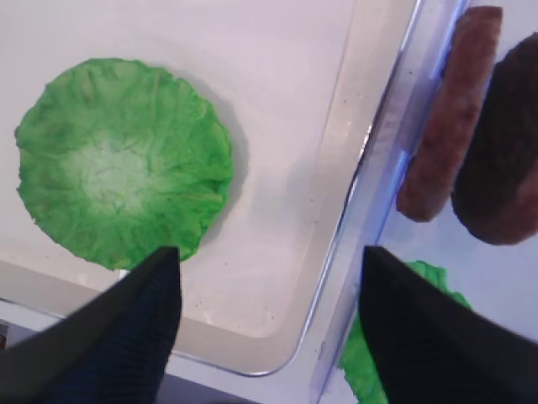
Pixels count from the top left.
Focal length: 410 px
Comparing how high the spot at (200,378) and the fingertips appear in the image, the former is lower.
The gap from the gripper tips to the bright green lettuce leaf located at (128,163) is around 139 millimeters.
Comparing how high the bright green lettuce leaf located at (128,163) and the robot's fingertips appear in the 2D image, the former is higher.
